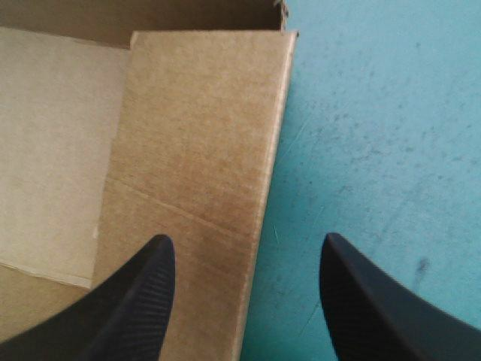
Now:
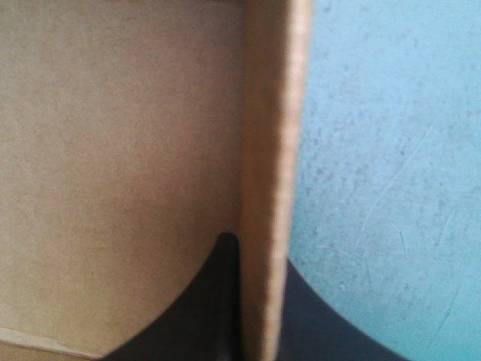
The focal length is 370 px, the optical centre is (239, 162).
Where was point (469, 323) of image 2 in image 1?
hidden
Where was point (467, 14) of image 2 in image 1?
[335, 25]
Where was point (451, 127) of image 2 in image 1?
[318, 130]
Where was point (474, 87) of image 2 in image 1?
[341, 93]
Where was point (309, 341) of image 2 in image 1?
on the gripper
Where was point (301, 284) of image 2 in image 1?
on the gripper
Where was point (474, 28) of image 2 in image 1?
[342, 38]
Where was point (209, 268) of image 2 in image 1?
on the gripper
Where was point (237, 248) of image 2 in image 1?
on the gripper
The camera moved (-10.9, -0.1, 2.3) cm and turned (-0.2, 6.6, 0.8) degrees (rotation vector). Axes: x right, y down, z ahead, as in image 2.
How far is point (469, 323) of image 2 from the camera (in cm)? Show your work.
In image 1: hidden, so can't triangulate
Depth by eye: about 23.7 cm
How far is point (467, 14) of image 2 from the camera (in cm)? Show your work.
In image 1: (335, 25)
Lens distortion: small
Without the rotation = (335, 25) rotated by (0.2, -6.6, -0.8) degrees = (289, 26)
Shift in x = 289 - 467 = -178 px
Pixels from centre = 289 - 239 = 50 px
Depth = (focal length * move right - pixels from centre * move ahead) / shift = (370 * (-10.9) - 50 * 2.3) / (-178) = (-4033 - 115) / (-178) = -4148 / (-178) = 23.3 cm
